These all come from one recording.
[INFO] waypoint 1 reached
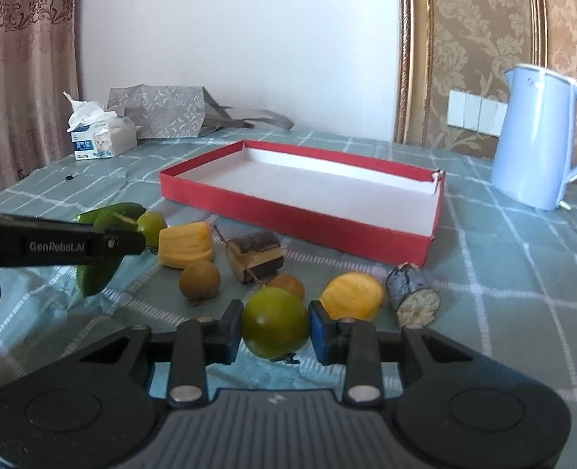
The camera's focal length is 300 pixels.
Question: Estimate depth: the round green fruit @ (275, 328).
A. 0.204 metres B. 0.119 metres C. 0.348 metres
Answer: B

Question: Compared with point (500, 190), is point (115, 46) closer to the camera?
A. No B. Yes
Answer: A

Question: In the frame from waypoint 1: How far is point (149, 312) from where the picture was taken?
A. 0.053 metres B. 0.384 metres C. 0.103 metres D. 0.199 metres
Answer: D

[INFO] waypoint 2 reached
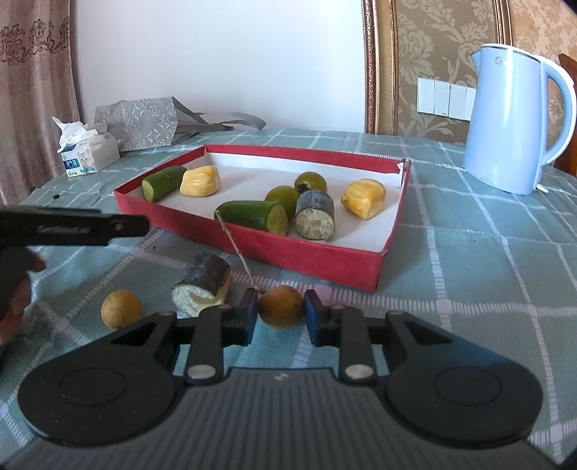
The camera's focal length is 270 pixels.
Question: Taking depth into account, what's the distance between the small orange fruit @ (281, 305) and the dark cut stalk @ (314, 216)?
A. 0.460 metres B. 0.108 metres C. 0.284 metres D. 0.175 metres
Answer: B

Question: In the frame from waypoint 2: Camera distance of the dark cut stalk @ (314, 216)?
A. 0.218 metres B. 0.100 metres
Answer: A

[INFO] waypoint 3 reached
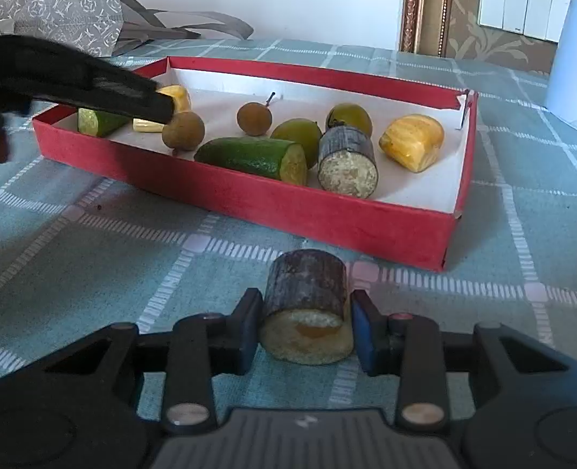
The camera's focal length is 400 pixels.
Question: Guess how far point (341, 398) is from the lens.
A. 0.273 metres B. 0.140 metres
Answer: B

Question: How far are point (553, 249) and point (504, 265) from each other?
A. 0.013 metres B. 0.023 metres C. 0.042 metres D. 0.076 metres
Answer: C

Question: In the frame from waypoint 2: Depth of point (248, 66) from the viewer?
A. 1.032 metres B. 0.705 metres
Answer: B

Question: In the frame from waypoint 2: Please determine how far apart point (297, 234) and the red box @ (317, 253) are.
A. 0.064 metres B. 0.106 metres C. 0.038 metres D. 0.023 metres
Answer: A

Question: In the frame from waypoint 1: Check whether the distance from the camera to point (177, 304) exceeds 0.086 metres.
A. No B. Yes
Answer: B

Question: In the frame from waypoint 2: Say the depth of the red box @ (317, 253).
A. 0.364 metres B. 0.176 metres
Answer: B

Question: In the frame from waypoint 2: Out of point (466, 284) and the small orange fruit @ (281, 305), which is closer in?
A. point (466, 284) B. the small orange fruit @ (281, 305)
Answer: B

